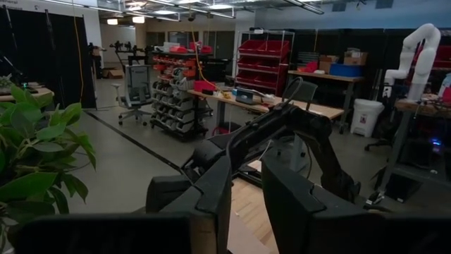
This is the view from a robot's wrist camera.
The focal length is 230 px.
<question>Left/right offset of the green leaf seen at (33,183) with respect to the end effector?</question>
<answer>Left: 7.7in</answer>
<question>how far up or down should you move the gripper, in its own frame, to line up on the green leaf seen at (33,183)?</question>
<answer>Down: 2.7in</answer>
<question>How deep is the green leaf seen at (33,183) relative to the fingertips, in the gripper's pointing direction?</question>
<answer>3.4in</answer>
